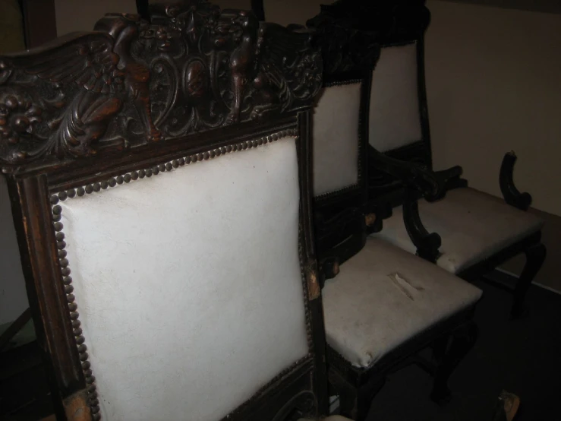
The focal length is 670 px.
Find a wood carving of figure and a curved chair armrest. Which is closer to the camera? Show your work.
Wood carving of figure: at (130, 66), depth ≈ 114.5 cm
Curved chair armrest: at (414, 175), depth ≈ 216.3 cm
Comparison: 114.5 < 216.3
Answer: wood carving of figure
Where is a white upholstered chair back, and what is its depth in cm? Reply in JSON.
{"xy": [189, 281], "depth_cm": 129.6}
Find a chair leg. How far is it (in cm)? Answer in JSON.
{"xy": [452, 359], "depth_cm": 214.8}
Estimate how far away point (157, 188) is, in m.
1.237
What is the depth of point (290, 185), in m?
1.426
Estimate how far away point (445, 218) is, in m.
2.368
